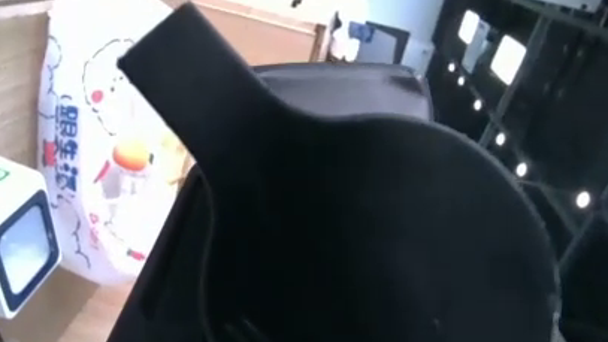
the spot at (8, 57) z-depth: 16 inches.
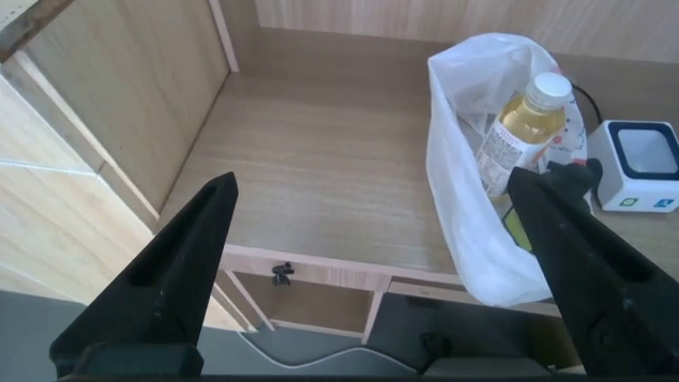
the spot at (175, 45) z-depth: 18 inches.
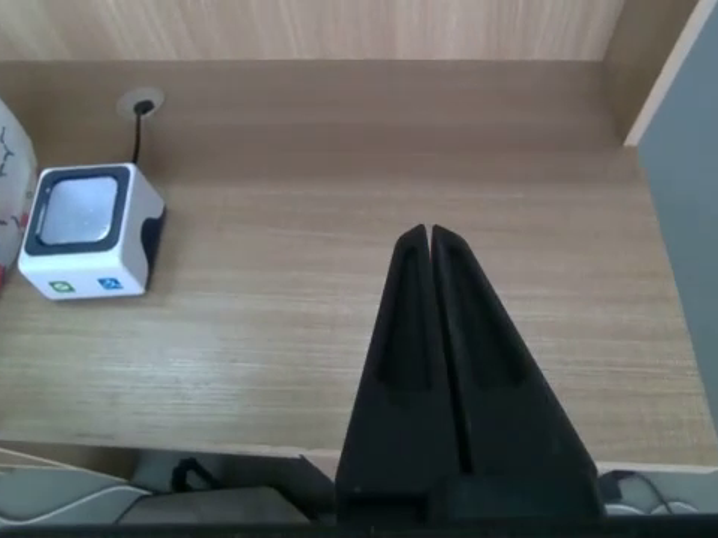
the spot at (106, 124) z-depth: 23 inches.
